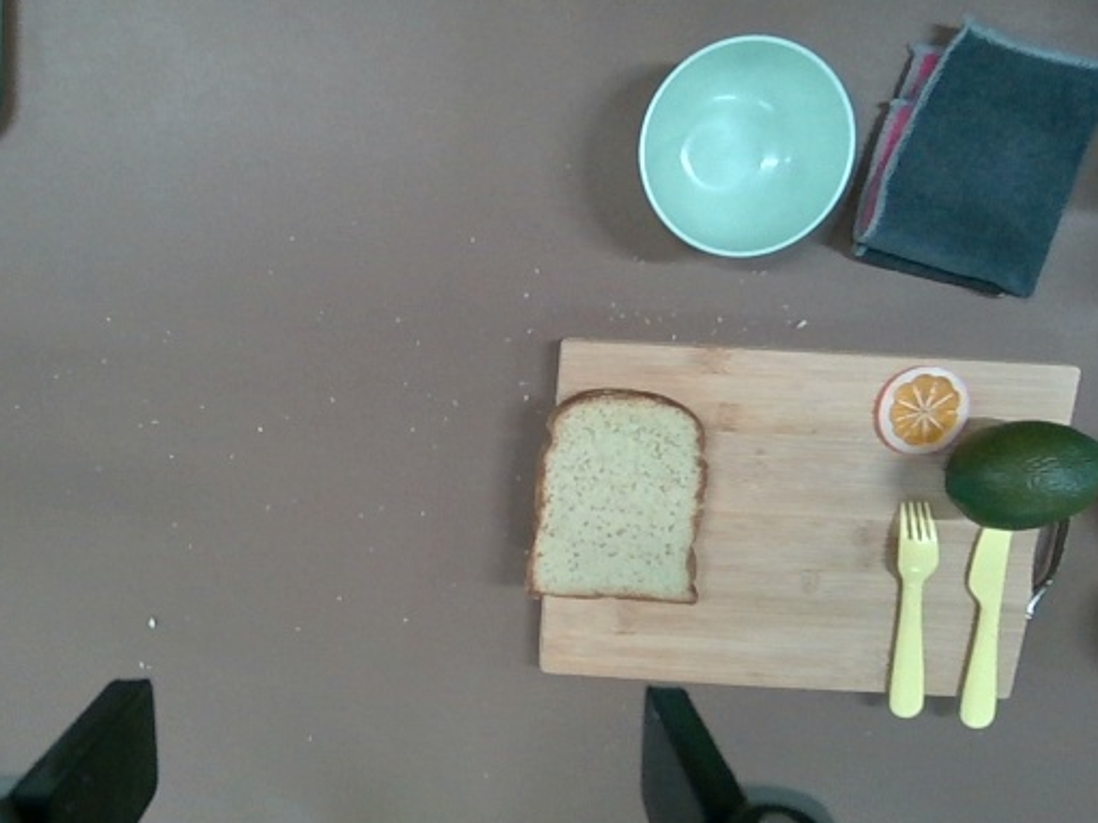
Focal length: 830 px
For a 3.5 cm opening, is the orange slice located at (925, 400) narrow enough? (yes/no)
no

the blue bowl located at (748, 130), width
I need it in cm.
Around 12 cm, I'd say.

